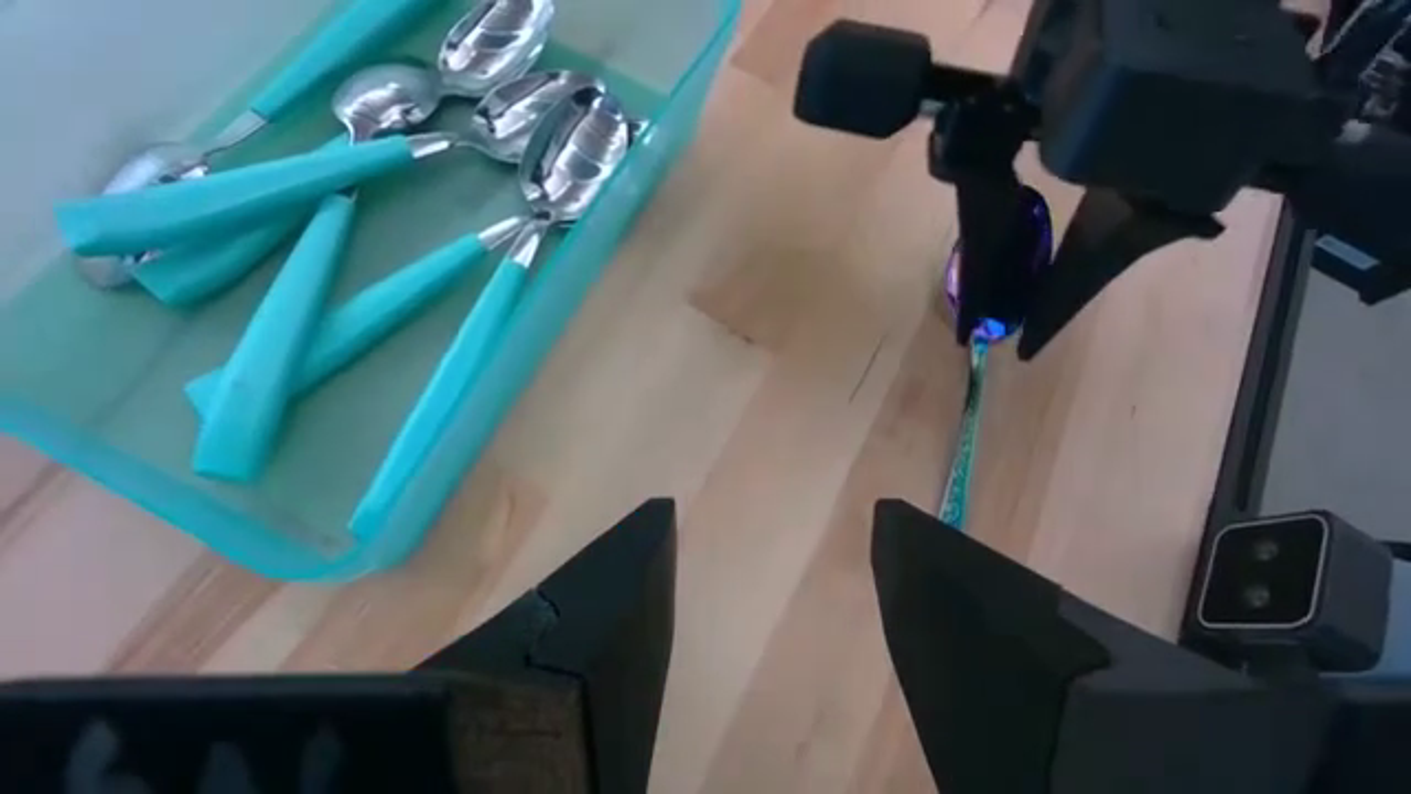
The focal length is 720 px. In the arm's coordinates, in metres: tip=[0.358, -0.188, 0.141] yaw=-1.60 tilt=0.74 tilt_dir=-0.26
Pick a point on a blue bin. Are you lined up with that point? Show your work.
Blue bin: pixel (104, 351)
Where the gripper would land if it went straight down: (655, 611)
Error right in the picture ~ -0.192 m
Error up in the picture ~ 0.083 m
Picture right, in the arm's axes = (cos(yaw), sin(yaw)) = (cos(-1.60), sin(-1.60)) = (-0.029, -1.000)
Picture up, in the arm's axes = (-sin(yaw), cos(yaw)) = (1.000, -0.029)
Move = error right * picture right + error up * picture up = -0.192 * (-0.029, -1.000) + 0.083 * (1.000, -0.029) = (0.089, 0.190) m
Target = tip + move = (0.358, -0.188) + (0.089, 0.190) = (0.447, 0.002) m
Length of the move = sqrt(0.089**2 + 0.190**2) = 0.210 m
Lined up (within 0.02 m)? 0.210 >= 0.02, so no
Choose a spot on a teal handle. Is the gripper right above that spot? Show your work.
Teal handle: pixel (243, 420)
Where the gripper would land if it went straight down: (655, 611)
Error right in the picture ~ -0.133 m
Error up in the picture ~ 0.053 m
Picture right, in the arm's axes = (cos(yaw), sin(yaw)) = (cos(-1.60), sin(-1.60)) = (-0.029, -1.000)
Picture up, in the arm's axes = (-sin(yaw), cos(yaw)) = (1.000, -0.029)
Move = error right * picture right + error up * picture up = -0.133 * (-0.029, -1.000) + 0.053 * (1.000, -0.029) = (0.057, 0.131) m
Target = tip + move = (0.358, -0.188) + (0.057, 0.131) = (0.415, -0.057) m
Length of the move = sqrt(0.057**2 + 0.131**2) = 0.143 m
Lined up (within 0.02 m)? 0.143 >= 0.02, so no
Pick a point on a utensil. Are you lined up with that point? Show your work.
Utensil: pixel (356, 31)
Where the gripper would land if it went straight down: (655, 611)
Error right in the picture ~ -0.131 m
Error up in the picture ~ 0.225 m
Picture right, in the arm's axes = (cos(yaw), sin(yaw)) = (cos(-1.60), sin(-1.60)) = (-0.029, -1.000)
Picture up, in the arm's axes = (-sin(yaw), cos(yaw)) = (1.000, -0.029)
Move = error right * picture right + error up * picture up = -0.131 * (-0.029, -1.000) + 0.225 * (1.000, -0.029) = (0.229, 0.124) m
Target = tip + move = (0.358, -0.188) + (0.229, 0.124) = (0.587, -0.064) m
Length of the move = sqrt(0.229**2 + 0.124**2) = 0.260 m
Lined up (within 0.02 m)? 0.260 >= 0.02, so no
